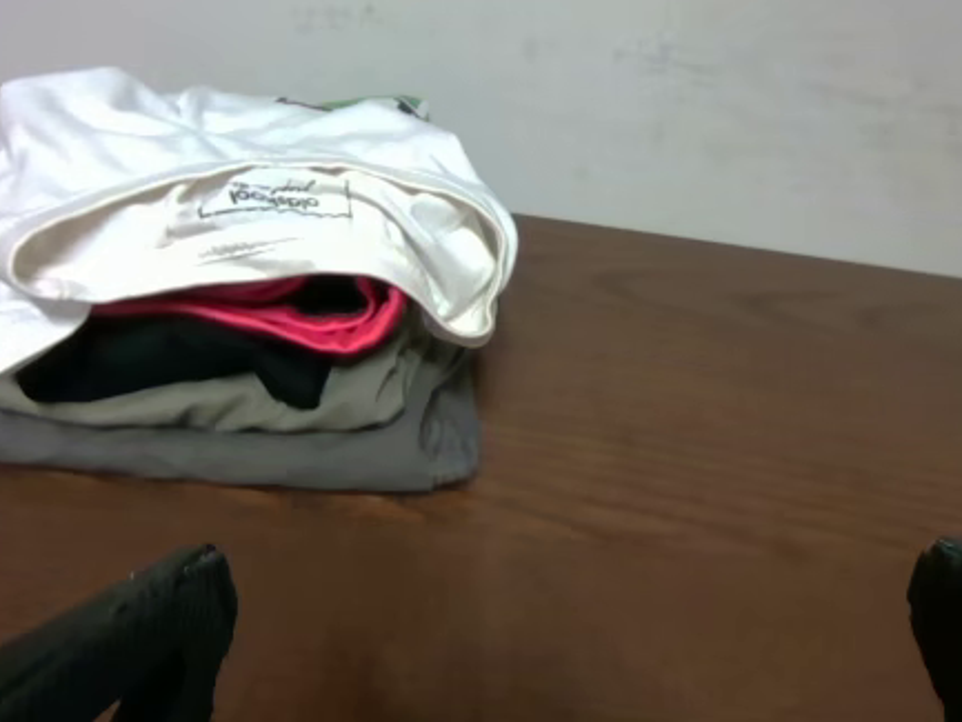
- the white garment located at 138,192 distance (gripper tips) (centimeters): 25.4
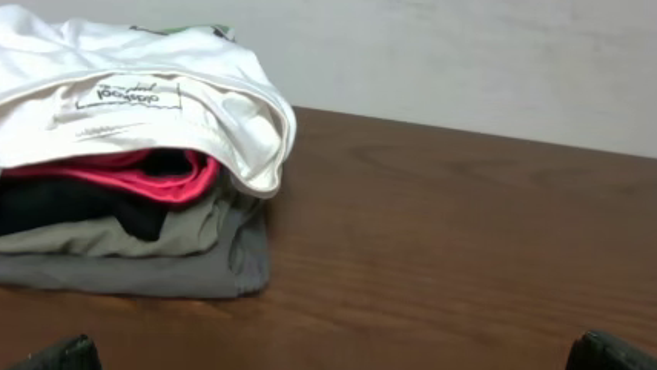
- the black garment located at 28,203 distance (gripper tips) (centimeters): 26.3
